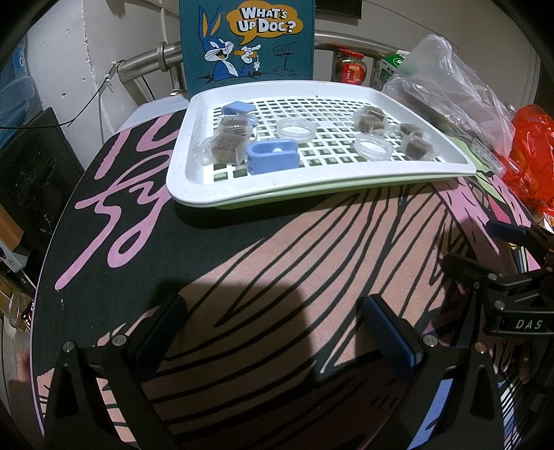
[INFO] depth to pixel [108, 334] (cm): 9.5
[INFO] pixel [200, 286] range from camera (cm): 12.0
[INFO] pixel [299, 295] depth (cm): 11.7
